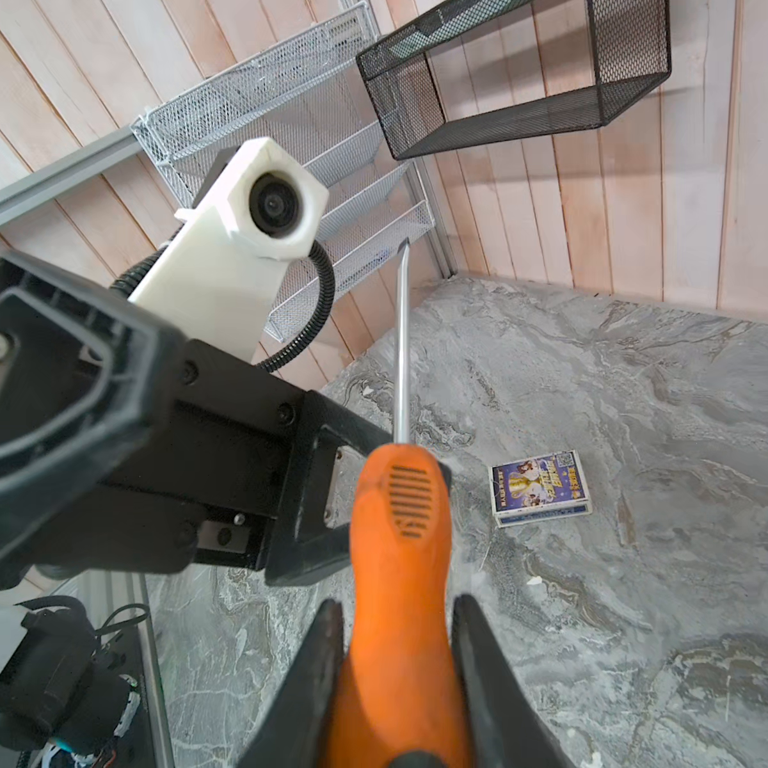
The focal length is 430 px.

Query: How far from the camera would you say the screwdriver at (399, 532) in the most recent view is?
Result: 86 mm
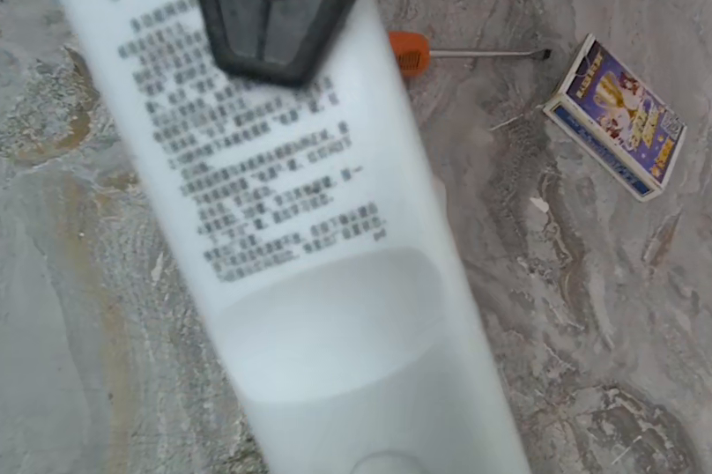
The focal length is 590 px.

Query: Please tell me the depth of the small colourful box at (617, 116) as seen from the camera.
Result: 368 mm
